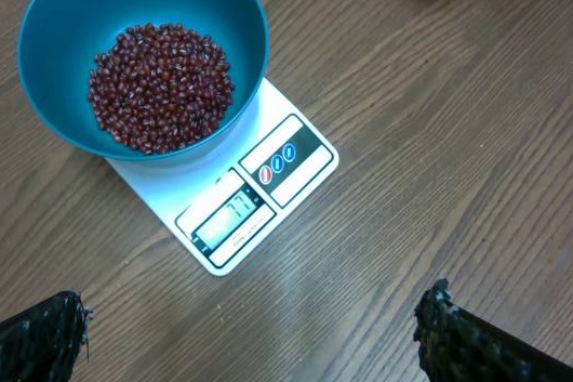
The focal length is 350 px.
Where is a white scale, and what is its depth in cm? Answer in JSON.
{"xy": [254, 198], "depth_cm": 29.9}
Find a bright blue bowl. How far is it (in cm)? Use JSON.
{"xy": [142, 70], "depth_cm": 28.2}
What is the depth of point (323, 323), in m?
0.30
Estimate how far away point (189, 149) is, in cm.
21.9
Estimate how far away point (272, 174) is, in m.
0.30
